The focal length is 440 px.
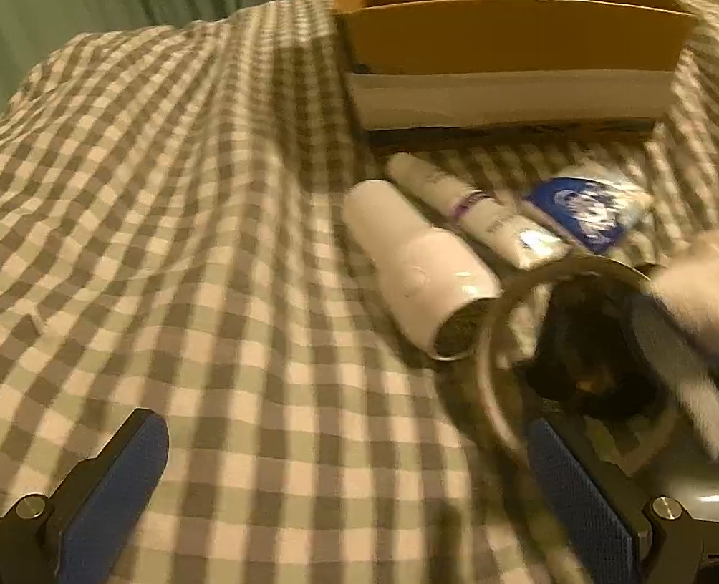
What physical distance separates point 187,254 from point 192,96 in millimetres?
196

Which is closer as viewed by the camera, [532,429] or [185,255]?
[532,429]

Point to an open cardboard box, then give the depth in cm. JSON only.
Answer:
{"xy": [506, 28], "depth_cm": 19.1}

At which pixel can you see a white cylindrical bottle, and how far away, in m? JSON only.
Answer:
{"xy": [413, 258], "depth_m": 0.172}

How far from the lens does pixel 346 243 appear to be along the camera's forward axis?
22.4cm

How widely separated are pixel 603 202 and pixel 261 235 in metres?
0.174

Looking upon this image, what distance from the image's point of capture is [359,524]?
0.396ft

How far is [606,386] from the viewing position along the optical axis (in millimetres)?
145

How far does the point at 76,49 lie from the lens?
27.3 cm

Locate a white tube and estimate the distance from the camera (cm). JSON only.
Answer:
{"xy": [477, 215], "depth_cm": 21.6}

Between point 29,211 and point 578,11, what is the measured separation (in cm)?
29.0

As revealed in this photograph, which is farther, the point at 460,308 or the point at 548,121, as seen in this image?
the point at 548,121

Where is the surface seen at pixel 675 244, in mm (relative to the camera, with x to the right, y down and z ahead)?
(181, -27, 203)

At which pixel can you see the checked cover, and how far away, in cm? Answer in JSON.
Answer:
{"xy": [112, 228], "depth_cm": 18.2}

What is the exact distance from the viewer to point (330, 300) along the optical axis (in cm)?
19.3

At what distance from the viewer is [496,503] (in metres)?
0.141

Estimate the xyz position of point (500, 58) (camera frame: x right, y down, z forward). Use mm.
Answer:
(77, -127, 207)

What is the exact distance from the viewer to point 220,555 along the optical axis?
0.099 metres

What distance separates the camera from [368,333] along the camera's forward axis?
0.180 metres

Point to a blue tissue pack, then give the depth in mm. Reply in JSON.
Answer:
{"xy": [586, 207], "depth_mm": 204}

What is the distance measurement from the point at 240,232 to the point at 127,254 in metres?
0.055

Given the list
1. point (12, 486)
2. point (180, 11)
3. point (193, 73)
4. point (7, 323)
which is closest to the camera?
point (12, 486)
